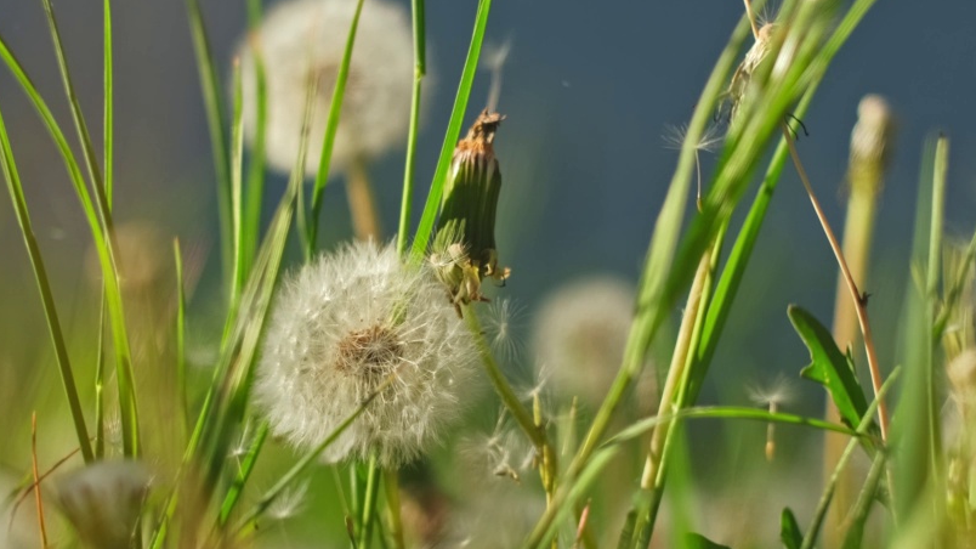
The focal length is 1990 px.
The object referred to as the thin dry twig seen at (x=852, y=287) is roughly 55mm long.
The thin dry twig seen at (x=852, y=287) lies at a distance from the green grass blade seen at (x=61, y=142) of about 129mm.
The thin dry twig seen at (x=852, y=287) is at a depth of 325mm.
